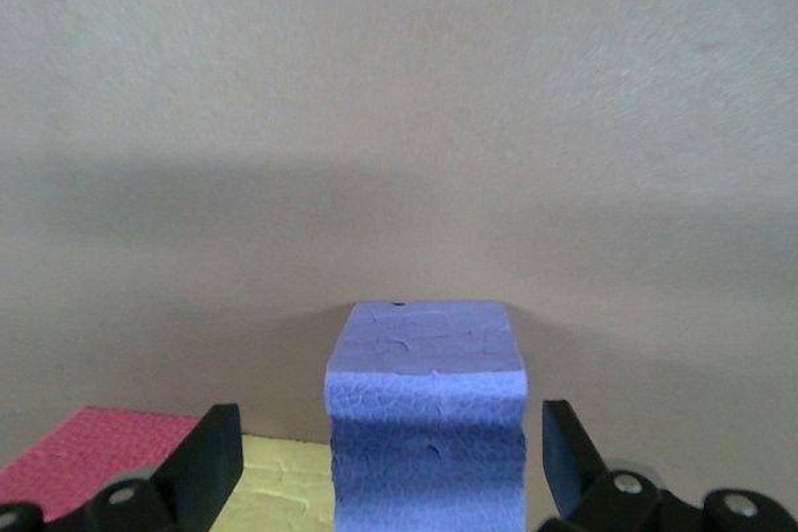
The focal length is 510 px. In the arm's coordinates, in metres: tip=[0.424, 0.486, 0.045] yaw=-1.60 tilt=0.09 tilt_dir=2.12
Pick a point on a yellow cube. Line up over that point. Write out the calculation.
Yellow cube: pixel (279, 499)
Going straight down, the gripper lands at: (392, 408)
Error right in the picture ≈ -0.044 m
Error up in the picture ≈ -0.042 m
Picture right, in the arm's axes = (cos(yaw), sin(yaw)) = (cos(-1.60), sin(-1.60)) = (-0.029, -1.000)
Picture up, in the arm's axes = (-sin(yaw), cos(yaw)) = (1.000, -0.029)
Move = error right × picture right + error up × picture up = -0.044 × (-0.029, -1.000) + (-0.042) × (1.000, -0.029) = (-0.041, 0.045) m
New position = tip + move = (0.424, 0.486) + (-0.041, 0.045) = (0.383, 0.531) m
Distance to move = √((-0.041)² + 0.045²) = 0.061 m
Already lined up (within 0.02 m)? 0.061 ≥ 0.02, so no
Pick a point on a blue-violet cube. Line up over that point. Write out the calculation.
Blue-violet cube: pixel (426, 410)
Going straight down, the gripper lands at: (392, 408)
Error right in the picture ≈ 0.012 m
Error up in the picture ≈ 0.008 m
Picture right, in the arm's axes = (cos(yaw), sin(yaw)) = (cos(-1.60), sin(-1.60)) = (-0.029, -1.000)
Picture up, in the arm's axes = (-sin(yaw), cos(yaw)) = (1.000, -0.029)
Move = error right × picture right + error up × picture up = 0.012 × (-0.029, -1.000) + 0.008 × (1.000, -0.029) = (0.008, -0.012) m
New position = tip + move = (0.424, 0.486) + (0.008, -0.012) = (0.432, 0.474) m
Distance to move = √(0.008² + (-0.012)²) = 0.014 m
Already lined up (within 0.02 m)? 0.014 < 0.02, so yes
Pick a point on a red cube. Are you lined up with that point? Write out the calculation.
Red cube: pixel (99, 450)
Going straight down, the gripper lands at: (392, 408)
Error right in the picture ≈ -0.122 m
Error up in the picture ≈ -0.036 m
Picture right, in the arm's axes = (cos(yaw), sin(yaw)) = (cos(-1.60), sin(-1.60)) = (-0.029, -1.000)
Picture up, in the arm's axes = (-sin(yaw), cos(yaw)) = (1.000, -0.029)
Move = error right × picture right + error up × picture up = -0.122 × (-0.029, -1.000) + (-0.036) × (1.000, -0.029) = (-0.032, 0.123) m
New position = tip + move = (0.424, 0.486) + (-0.032, 0.123) = (0.392, 0.609) m
Distance to move = √((-0.032)² + 0.123²) = 0.127 m
Lined up (within 0.02 m)? 0.127 ≥ 0.02, so no
